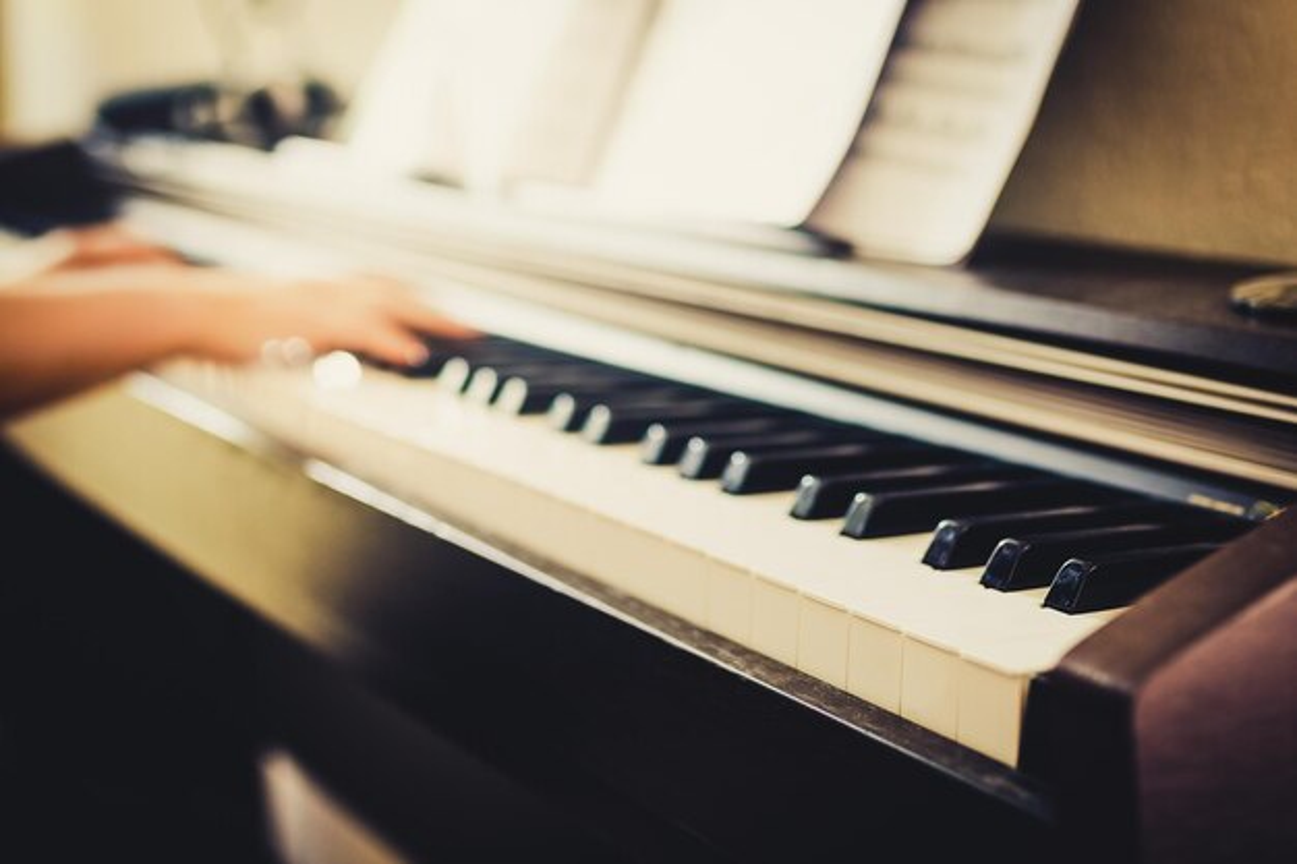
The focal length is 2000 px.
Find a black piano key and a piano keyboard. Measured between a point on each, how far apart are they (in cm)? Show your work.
Black piano key: at (962, 504), depth ≈ 72.9 cm
Piano keyboard: at (753, 521), depth ≈ 73.2 cm
Difference in the image plane ≈ 7.6 cm
Depth difference = 73.2 - 72.9 = 0.3 cm
Straight-line distance = √(difference in the image plane² + depth difference²) = √(7.6² + 0.3²) = 7.6 cm
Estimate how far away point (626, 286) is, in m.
0.95
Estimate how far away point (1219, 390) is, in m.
0.71
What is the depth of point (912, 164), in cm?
86.2
